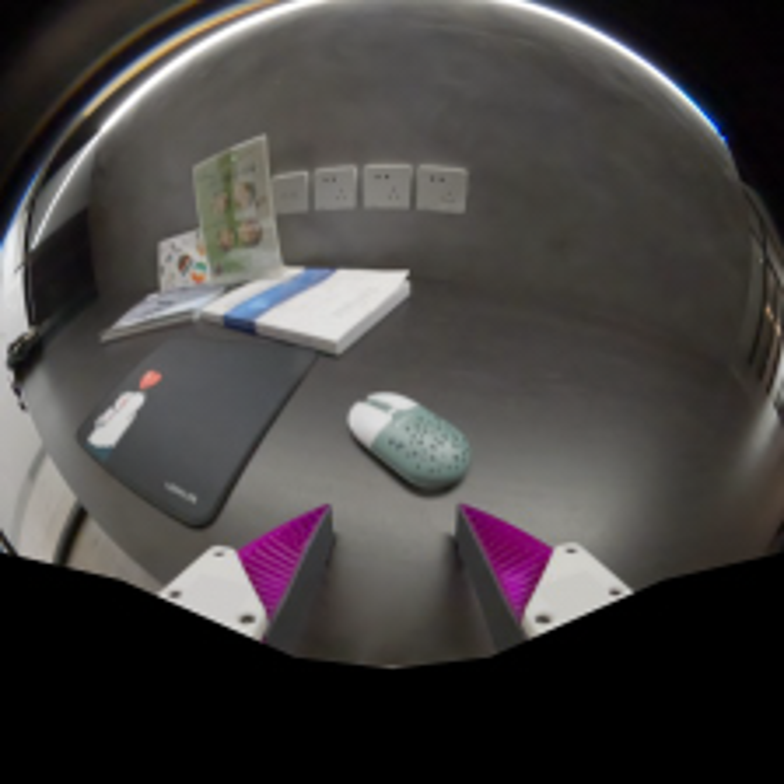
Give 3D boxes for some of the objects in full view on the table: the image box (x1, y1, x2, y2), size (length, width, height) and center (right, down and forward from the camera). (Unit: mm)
- green and white computer mouse: [346, 392, 469, 490], [104, 50, 29], [10, 38, 237] mm

